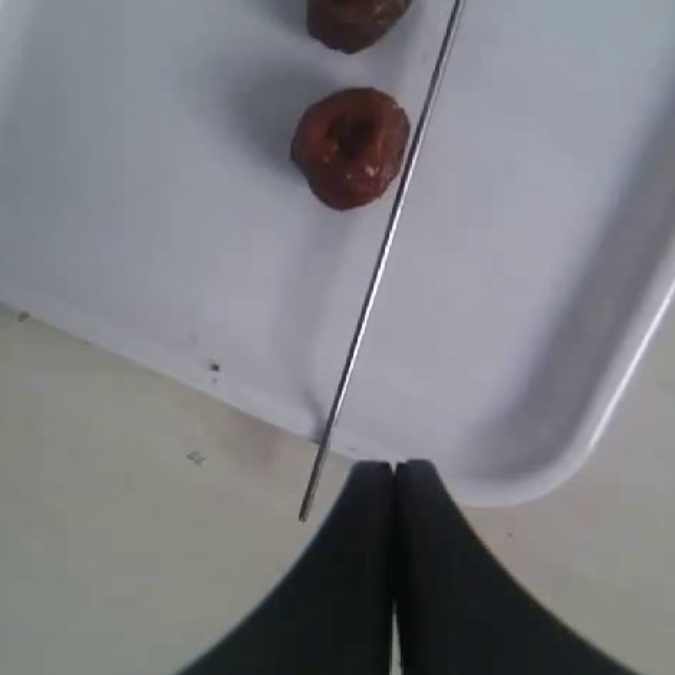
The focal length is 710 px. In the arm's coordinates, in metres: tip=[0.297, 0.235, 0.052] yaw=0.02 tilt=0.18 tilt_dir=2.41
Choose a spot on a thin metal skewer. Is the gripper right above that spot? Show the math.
Thin metal skewer: pixel (433, 89)
Where the gripper would land: (422, 382)
Offset right in the image ~ -0.001 m
Offset up in the image ~ 0.074 m
Image right, in the arm's axes = (cos(yaw), sin(yaw)) = (cos(0.02), sin(0.02)) = (1.000, 0.020)
Image up, in the arm's axes = (-sin(yaw), cos(yaw)) = (-0.020, 1.000)
Move = offset right * image right + offset up * image up = -0.001 * (1.000, 0.020) + 0.074 * (-0.020, 1.000) = (-0.002, 0.074) m
Target = tip + move = (0.297, 0.235) + (-0.002, 0.074) = (0.295, 0.309) m
Distance to move = sqrt((-0.002)**2 + 0.074**2) = 0.074 m
Lined up (within 0.02 m)? 0.074 >= 0.02, so no
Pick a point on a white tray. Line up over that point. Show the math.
White tray: pixel (119, 194)
Where the gripper would land: (422, 382)
Offset right in the image ~ -0.083 m
Offset up in the image ~ 0.047 m
Image right, in the arm's axes = (cos(yaw), sin(yaw)) = (cos(0.02), sin(0.02)) = (1.000, 0.020)
Image up, in the arm's axes = (-sin(yaw), cos(yaw)) = (-0.020, 1.000)
Move = offset right * image right + offset up * image up = -0.083 * (1.000, 0.020) + 0.047 * (-0.020, 1.000) = (-0.084, 0.045) m
Target = tip + move = (0.297, 0.235) + (-0.084, 0.045) = (0.213, 0.280) m
Distance to move = sqrt((-0.084)**2 + 0.045**2) = 0.095 m
Already lined up (within 0.02 m)? 0.095 >= 0.02, so no
